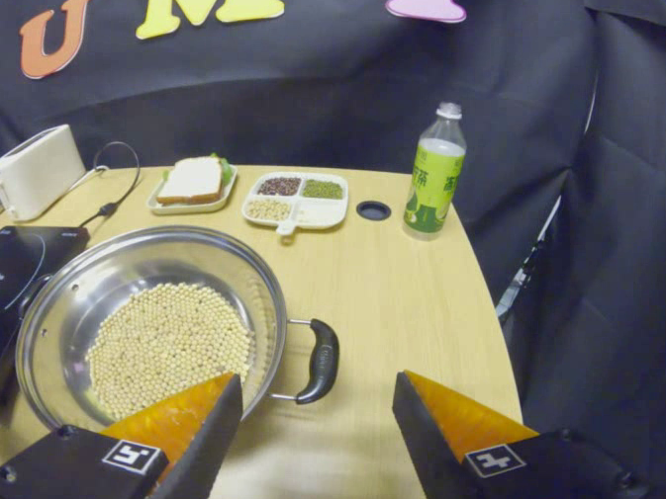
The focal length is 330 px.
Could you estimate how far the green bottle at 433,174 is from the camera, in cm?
38.2
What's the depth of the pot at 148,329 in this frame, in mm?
281
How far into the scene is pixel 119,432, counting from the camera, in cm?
7.3
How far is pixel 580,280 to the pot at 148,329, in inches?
33.6
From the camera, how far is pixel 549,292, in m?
0.730
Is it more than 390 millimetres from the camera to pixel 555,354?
Yes
